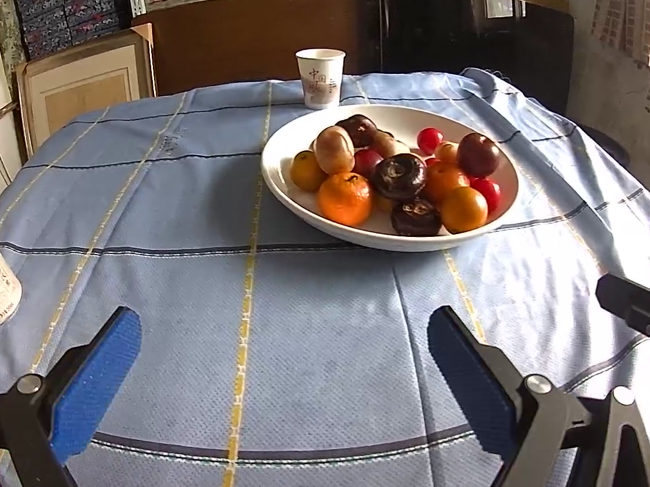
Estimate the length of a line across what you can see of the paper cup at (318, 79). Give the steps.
Physical span ~ 6.2 cm
Edges: (300, 79), (342, 79)
Span in pixels = 342 - 300 = 42 px
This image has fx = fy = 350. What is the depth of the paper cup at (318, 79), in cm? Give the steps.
Distance = focal length * physical span / span in pixels = 350 * 6.2 / 42 = 51.7 cm
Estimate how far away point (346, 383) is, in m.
0.19
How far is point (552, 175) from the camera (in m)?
0.32
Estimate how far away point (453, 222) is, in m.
0.24
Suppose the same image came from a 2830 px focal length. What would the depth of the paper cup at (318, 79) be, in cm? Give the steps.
Distance = focal length * physical span / span in pixels = 2830 * 6.2 / 42 = 417.8 cm
